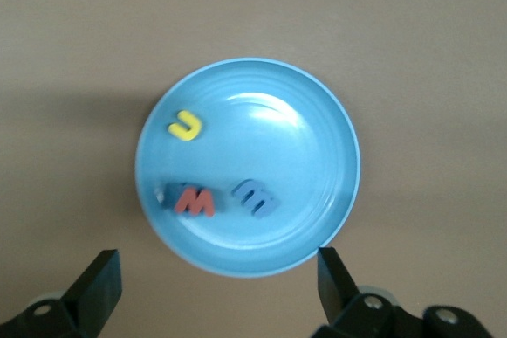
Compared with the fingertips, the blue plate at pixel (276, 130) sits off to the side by 4.3cm to the right.
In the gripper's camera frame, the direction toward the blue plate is up.
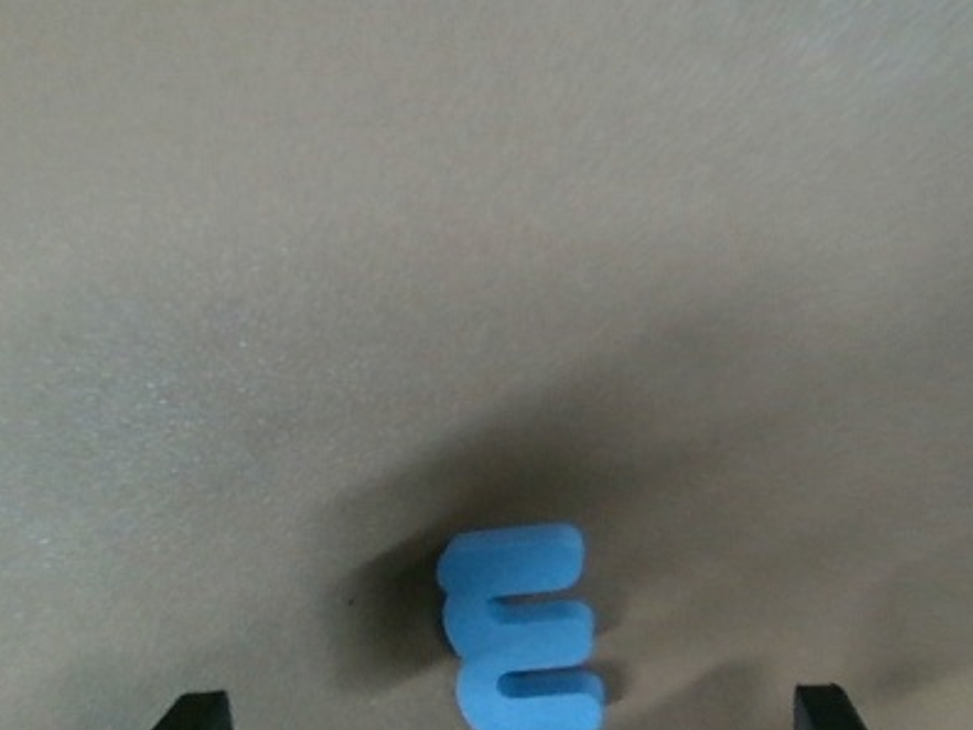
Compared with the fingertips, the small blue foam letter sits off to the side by 0.2cm to the right.
